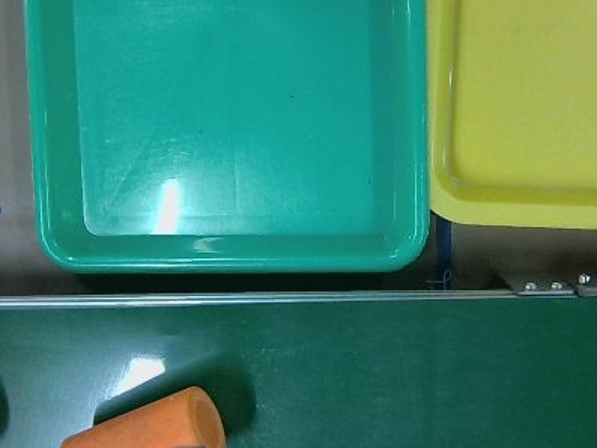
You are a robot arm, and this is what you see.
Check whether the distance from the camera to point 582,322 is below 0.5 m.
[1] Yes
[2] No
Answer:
1
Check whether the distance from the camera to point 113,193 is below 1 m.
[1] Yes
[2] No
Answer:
1
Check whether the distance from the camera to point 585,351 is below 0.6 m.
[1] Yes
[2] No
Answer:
1
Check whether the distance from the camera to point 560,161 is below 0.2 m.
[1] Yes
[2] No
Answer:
2
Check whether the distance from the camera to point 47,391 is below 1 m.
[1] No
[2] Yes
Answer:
2
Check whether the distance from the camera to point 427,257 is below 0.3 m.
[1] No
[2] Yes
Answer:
1
